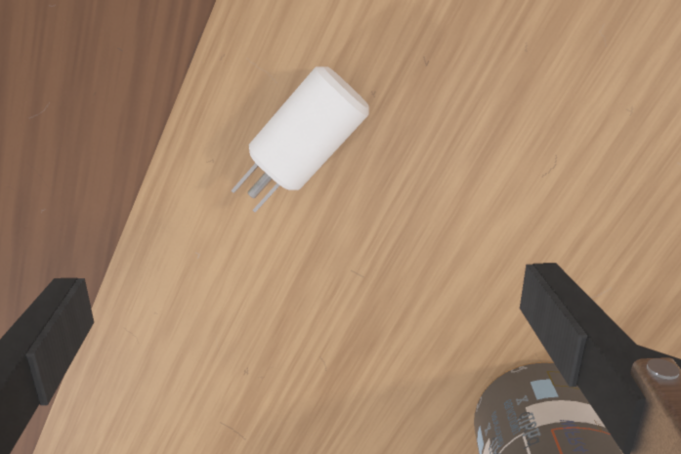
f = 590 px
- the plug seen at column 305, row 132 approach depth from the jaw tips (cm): 12
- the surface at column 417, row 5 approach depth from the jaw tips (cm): 15
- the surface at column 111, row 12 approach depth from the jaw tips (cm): 18
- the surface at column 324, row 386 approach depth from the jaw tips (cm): 13
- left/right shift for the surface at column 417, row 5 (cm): 5 to the right
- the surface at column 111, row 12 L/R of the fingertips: left
